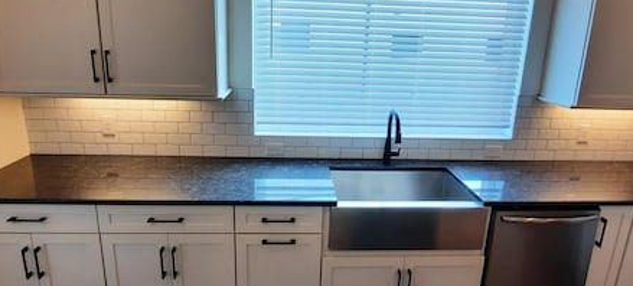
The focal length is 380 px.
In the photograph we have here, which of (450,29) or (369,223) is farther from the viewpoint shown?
(450,29)

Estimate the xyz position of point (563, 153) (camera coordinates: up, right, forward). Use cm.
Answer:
(-7, 164, 254)

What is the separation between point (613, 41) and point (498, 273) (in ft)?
4.51

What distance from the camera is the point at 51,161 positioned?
2.27 meters

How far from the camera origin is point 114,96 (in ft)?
6.39

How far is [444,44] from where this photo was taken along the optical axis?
2315 millimetres

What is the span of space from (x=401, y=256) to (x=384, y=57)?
1.15m

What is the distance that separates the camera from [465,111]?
2.47 meters

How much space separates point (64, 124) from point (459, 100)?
2.45 meters

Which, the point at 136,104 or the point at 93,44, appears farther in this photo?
the point at 136,104

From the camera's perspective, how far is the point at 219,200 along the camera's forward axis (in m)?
1.82

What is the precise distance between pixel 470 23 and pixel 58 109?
8.32ft

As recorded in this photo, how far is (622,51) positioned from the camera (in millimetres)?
2021

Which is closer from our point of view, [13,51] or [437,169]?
[13,51]

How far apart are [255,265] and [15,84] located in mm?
1511

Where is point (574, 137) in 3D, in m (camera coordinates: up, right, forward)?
(0.04, 1.70, 2.51)

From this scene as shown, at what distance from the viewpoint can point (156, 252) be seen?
6.22ft

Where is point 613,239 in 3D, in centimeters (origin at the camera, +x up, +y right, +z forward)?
(-50, 158, 206)

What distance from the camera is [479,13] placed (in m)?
2.27

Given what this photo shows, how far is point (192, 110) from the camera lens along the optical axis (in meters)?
2.31

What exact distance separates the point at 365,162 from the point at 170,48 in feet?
4.33
